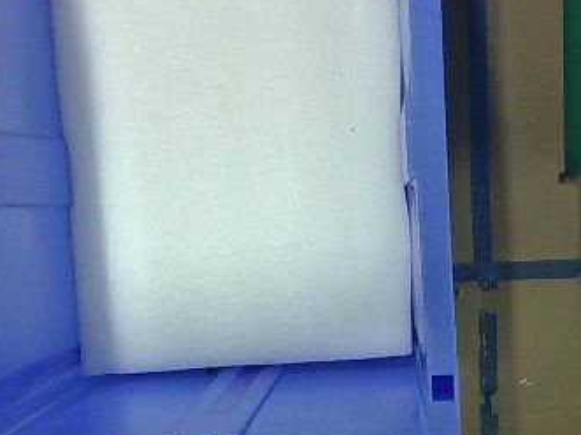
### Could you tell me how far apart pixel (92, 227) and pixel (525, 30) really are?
Approx. 244 mm

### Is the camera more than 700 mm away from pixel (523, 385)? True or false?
False

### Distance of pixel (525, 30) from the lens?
Approx. 423 mm

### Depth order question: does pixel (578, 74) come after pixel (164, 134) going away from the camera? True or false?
False

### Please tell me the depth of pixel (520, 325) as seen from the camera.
Approx. 428 mm

